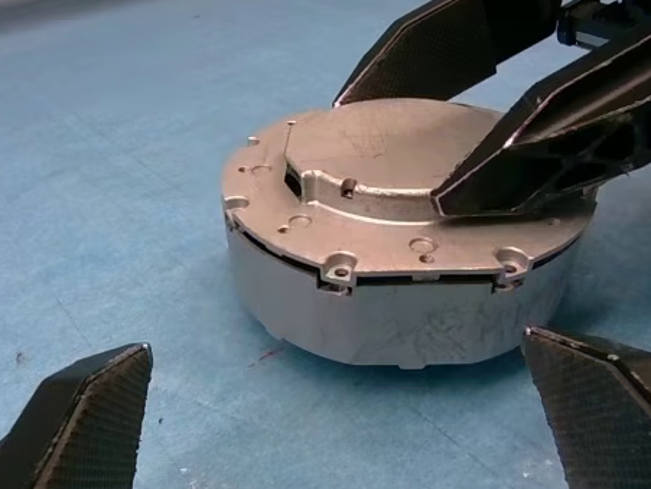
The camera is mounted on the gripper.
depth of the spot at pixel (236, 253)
137mm.

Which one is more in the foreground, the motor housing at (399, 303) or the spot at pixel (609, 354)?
The spot at pixel (609, 354).

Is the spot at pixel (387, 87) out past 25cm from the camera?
No.

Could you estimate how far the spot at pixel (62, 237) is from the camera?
195mm.

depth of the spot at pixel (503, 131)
114mm.

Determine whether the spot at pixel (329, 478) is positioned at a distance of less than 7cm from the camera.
No.

